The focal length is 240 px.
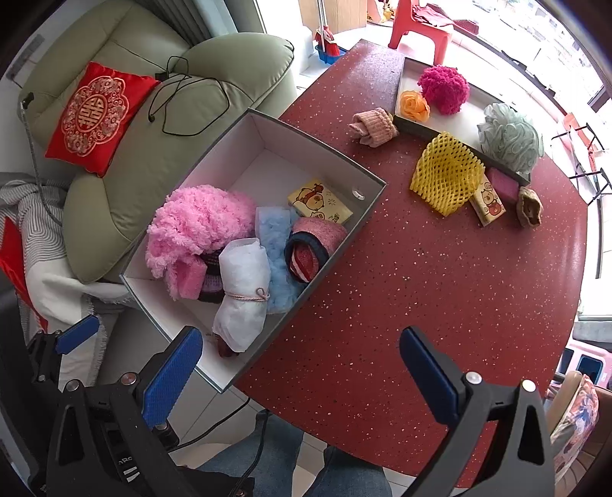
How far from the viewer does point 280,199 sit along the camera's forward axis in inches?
13.29

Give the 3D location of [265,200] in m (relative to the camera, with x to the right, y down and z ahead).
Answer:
(-0.052, -0.090, 0.341)

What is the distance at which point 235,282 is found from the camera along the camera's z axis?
0.245 m

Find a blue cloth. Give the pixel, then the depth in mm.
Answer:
(274, 245), 283 mm

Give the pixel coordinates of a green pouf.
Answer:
(511, 138)

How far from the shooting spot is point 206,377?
8.62 inches

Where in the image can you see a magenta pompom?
(444, 88)

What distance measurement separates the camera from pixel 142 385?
2.57 inches

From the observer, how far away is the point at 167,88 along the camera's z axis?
522 mm

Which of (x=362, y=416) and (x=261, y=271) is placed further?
(x=362, y=416)

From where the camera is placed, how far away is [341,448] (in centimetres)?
27.5

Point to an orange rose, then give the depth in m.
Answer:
(413, 106), 0.298 m

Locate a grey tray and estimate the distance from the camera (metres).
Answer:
[474,107], 0.311 metres

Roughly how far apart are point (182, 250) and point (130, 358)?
3.836 ft

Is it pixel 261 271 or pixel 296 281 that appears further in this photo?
pixel 296 281

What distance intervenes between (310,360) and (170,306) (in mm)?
214

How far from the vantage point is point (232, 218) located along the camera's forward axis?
275 mm

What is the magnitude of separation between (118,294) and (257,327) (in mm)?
704

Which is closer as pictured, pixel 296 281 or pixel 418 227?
pixel 296 281

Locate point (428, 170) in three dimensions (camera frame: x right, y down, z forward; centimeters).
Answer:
(19.4, -13.7, 29.8)

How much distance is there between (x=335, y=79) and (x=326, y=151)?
27.0cm

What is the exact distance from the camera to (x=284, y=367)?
12.06 inches

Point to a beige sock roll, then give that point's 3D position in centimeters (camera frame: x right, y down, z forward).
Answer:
(375, 126), at (10.9, -19.4, 28.8)
